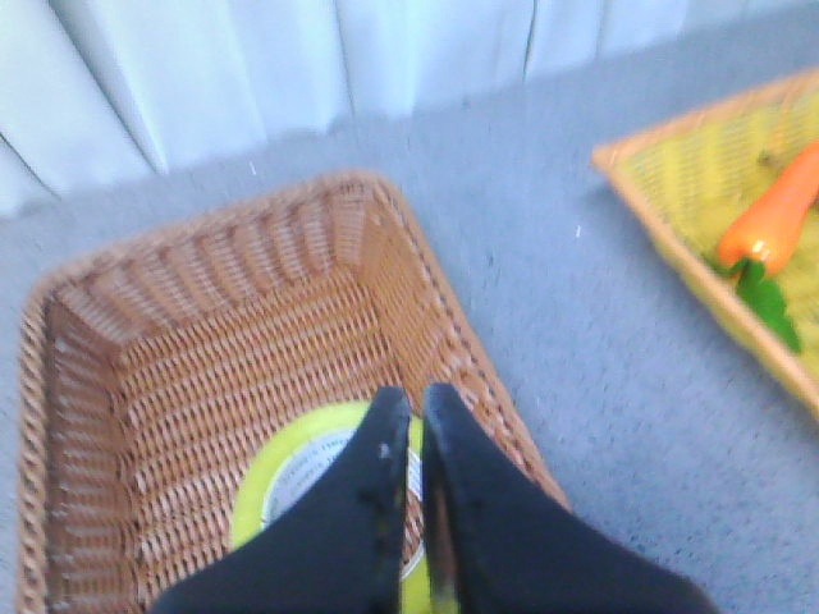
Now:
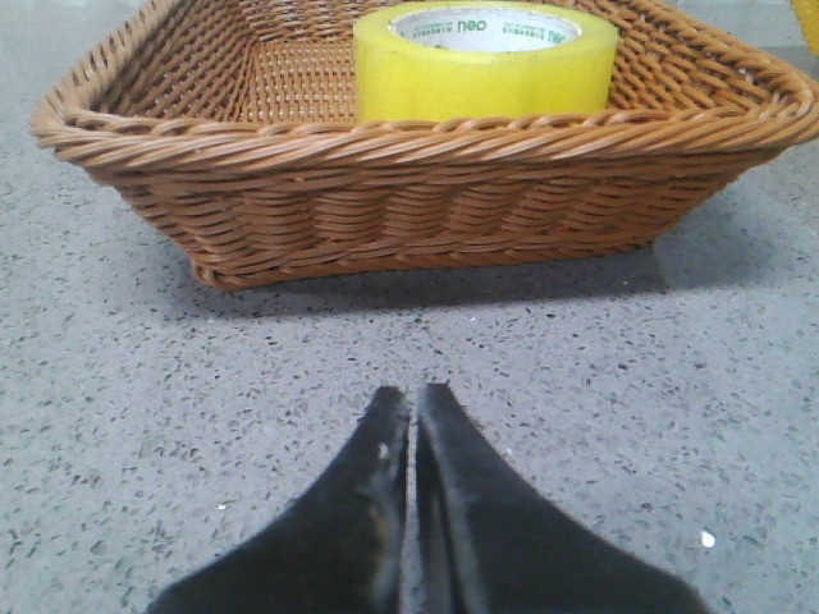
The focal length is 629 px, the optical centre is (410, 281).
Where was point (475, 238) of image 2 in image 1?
out of view
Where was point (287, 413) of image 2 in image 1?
out of view
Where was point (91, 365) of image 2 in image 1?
out of view
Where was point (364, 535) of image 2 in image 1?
on the gripper
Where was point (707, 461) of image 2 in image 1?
out of view
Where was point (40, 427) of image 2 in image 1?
out of view
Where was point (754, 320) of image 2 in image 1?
out of view
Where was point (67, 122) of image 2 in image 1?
out of view
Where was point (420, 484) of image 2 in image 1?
on the gripper
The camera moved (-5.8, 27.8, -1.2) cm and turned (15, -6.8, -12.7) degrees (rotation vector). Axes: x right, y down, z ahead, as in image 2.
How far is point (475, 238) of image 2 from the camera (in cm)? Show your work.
Same point in image 1: out of view, so can't triangulate
Depth ≈ 22.1 cm
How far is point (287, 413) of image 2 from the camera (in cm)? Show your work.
Same point in image 1: out of view, so can't triangulate
Depth ≈ 17.9 cm
